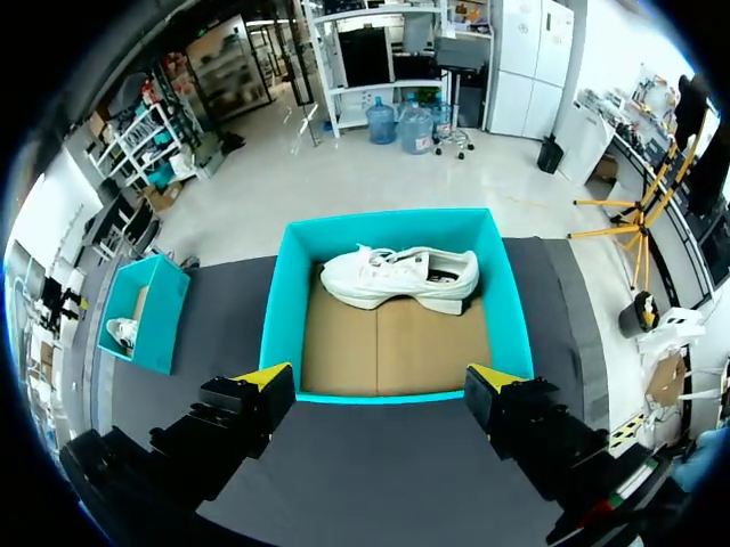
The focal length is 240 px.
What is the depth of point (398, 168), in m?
1.885
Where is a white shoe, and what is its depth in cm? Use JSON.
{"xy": [368, 276], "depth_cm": 40.0}
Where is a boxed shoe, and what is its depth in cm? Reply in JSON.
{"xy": [399, 352], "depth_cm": 41.6}
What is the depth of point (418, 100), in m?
1.858
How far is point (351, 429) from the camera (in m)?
0.361
